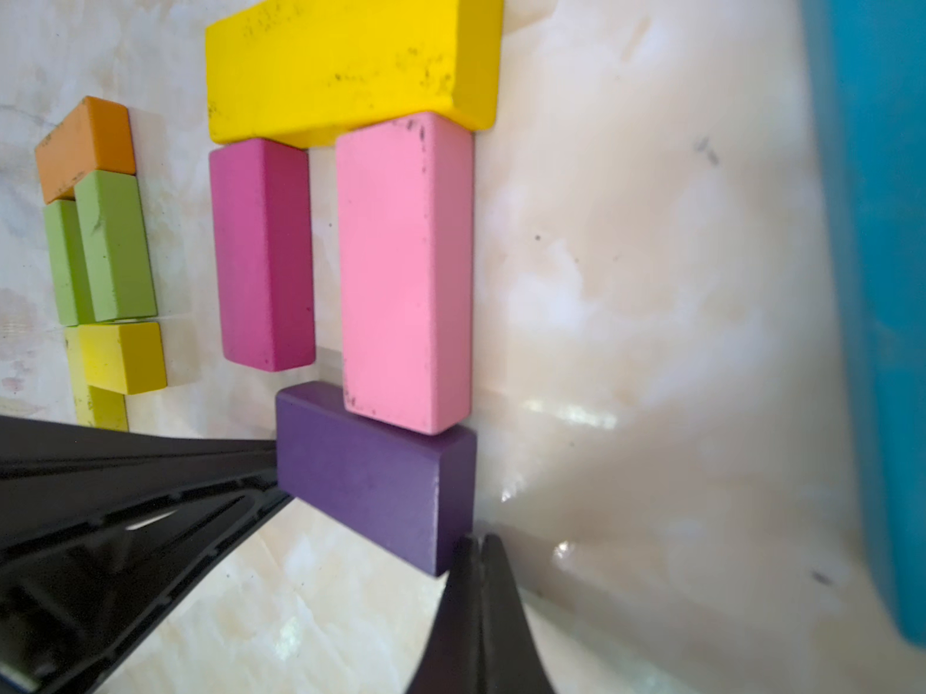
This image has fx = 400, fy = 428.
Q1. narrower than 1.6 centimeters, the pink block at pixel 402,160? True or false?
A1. False

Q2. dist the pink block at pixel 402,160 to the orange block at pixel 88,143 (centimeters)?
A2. 18.6 centimeters

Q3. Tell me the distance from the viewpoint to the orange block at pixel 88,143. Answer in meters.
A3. 0.171 meters

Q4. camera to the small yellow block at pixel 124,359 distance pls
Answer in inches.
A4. 6.9 inches

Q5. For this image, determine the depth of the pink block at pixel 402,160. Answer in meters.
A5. 0.081 meters

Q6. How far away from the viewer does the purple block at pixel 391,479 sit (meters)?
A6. 0.088 meters

